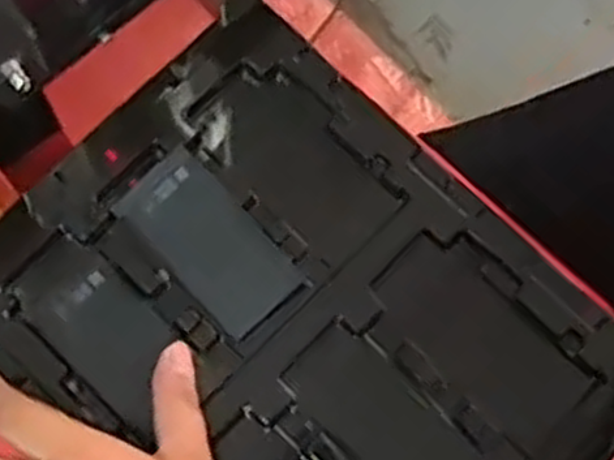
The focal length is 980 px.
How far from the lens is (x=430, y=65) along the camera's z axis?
112.4 centimetres

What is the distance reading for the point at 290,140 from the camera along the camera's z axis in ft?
1.55

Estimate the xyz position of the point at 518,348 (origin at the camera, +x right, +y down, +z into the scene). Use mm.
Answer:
(97, 55, 451)

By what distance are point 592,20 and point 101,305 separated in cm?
86.9

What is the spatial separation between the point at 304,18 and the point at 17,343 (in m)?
0.74

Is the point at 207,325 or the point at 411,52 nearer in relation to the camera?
the point at 207,325

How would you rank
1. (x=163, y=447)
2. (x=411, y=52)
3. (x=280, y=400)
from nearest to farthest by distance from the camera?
1. (x=163, y=447)
2. (x=280, y=400)
3. (x=411, y=52)

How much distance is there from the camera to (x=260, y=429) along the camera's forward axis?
43.4cm

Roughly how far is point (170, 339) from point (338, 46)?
71.5 cm

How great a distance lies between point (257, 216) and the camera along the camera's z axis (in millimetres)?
459

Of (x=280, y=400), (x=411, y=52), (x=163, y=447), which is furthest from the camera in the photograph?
(x=411, y=52)

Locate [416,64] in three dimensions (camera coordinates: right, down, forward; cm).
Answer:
(12.4, -18.8, 112.4)

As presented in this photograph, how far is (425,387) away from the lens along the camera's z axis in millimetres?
447

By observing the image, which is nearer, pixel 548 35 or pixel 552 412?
pixel 552 412

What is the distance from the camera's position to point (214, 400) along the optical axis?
43.3 cm

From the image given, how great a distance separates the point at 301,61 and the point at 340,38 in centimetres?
63.6

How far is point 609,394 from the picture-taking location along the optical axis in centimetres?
44.4

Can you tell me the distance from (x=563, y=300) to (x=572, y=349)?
0.077 ft

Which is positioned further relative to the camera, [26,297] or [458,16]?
[458,16]

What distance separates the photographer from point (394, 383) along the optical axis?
0.45 metres

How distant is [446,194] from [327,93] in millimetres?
76

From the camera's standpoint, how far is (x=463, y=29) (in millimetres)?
1178

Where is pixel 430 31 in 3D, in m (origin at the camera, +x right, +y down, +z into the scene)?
(0.143, -0.229, 1.145)
